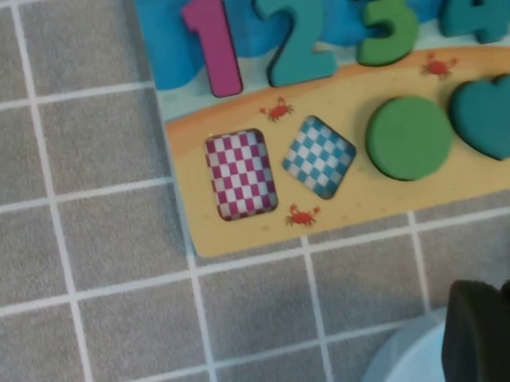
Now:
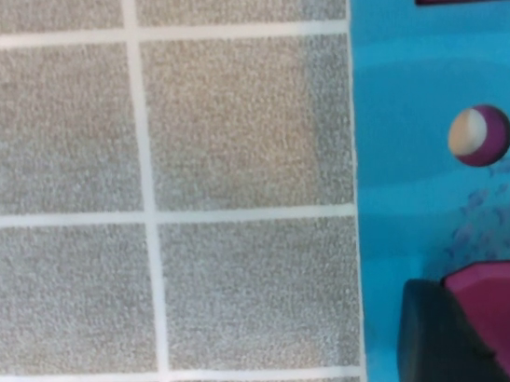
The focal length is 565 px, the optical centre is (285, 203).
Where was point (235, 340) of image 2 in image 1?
[74, 72]
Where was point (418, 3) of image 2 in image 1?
out of view
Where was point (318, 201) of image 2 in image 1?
out of view
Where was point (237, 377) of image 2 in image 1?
[79, 96]
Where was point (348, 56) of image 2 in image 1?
out of view
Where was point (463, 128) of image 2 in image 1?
out of view
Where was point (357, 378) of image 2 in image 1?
[152, 88]
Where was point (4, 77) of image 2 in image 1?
out of view
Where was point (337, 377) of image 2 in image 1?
[140, 89]
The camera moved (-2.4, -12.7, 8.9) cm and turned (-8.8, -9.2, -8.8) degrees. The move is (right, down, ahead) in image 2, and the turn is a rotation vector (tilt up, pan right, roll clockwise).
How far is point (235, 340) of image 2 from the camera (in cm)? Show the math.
Same point in image 1: (74, 72)
Lens distortion: small
With the camera's turn undone = (74, 72) rotated by (8.8, 9.2, 8.8) degrees = (193, -40)
Disparity in y = -40 - 340 = -380 px
Pixels from centre = -40 - 203 = -243 px
Depth = (focal length * move down - pixels from centre * move ahead) / disparity = (565 * (-12.7) - (-243) * 8.9) / (-380) = (-7175.5 - (-2162.7)) / (-380) = -5012.8 / (-380) = 13.2 cm
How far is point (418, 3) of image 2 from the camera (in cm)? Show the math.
Same point in image 1: out of view, so can't triangulate
Depth by eye ≈ 11.0 cm
